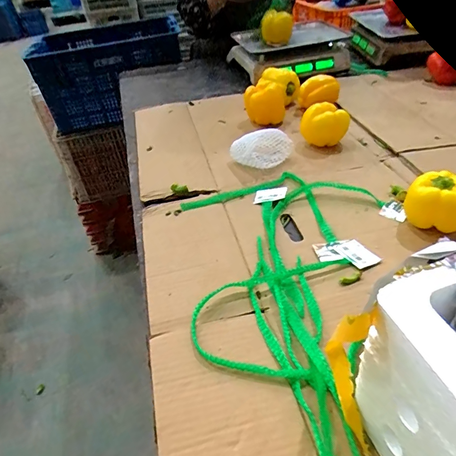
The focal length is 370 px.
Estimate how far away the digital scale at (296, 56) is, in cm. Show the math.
Opposite edges: (226, 60), (347, 45)
Real size ≈ 39.2 cm
Size in pixels = √((347 − 226)² + (60 − 45)²) = 122 px
Depth = focal length × real size ÷ size in pixels = 370 × 39.2 ÷ 122 = 118.9 cm
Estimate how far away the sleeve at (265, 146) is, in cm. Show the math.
Opposite edges: (233, 160), (291, 139)
Real size ≈ 12.6 cm
Size in pixels = √((291 − 233)² + (160 − 139)²) = 62 px
Depth = focal length × real size ÷ size in pixels = 370 × 12.6 ÷ 62 = 75.2 cm
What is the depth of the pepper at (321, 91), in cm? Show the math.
Opposite edges: (298, 92), (339, 92)
Real size ≈ 10.5 cm
Size in pixels = 339 − 298 = 41 px
Depth = focal length × real size ÷ size in pixels = 370 × 10.5 ÷ 41 = 94.8 cm
